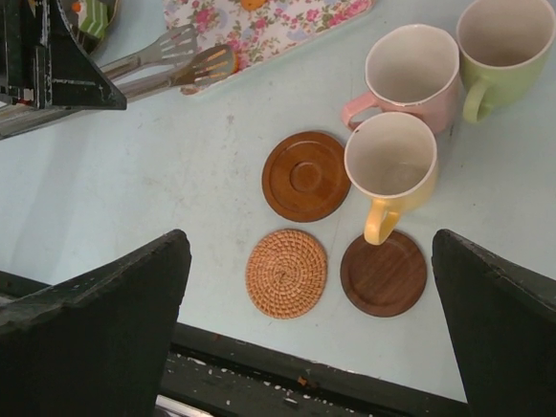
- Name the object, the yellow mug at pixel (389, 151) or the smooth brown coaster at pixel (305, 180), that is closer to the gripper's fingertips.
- the yellow mug
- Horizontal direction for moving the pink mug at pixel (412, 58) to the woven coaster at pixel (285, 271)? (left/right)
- left
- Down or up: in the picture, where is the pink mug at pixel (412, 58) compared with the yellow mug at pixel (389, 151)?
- up
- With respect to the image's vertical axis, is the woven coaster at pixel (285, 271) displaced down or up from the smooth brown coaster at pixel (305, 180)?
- down
